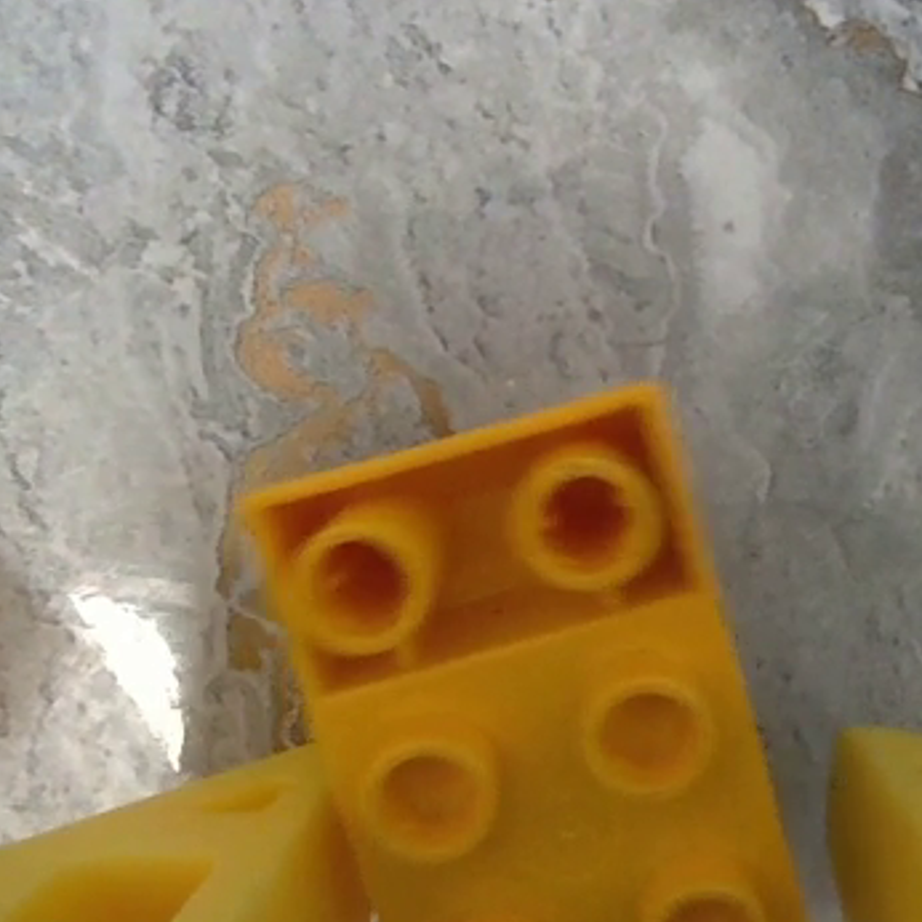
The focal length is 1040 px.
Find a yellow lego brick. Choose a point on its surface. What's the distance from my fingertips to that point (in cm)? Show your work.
Where the fingertips would meet: pixel (601, 781), depth ≈ 9.3 cm
Yellow lego brick: pixel (494, 598), depth ≈ 7.5 cm
Ahead = object depth - fingertip depth = 7.5 - 9.3 = -1.8 cm
Right of the fingertips ≈ -0.8 cm
Down from the fingertips ≈ -2.0 cm
Total distance = sqrt(ahead^2 + right^2 + down^2) = sqrt((-1.8)^2 + (-0.8)^2 + (-2.0)^2) = 2.8 cm
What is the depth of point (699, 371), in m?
0.093
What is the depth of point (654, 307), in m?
0.093
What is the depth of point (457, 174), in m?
0.091
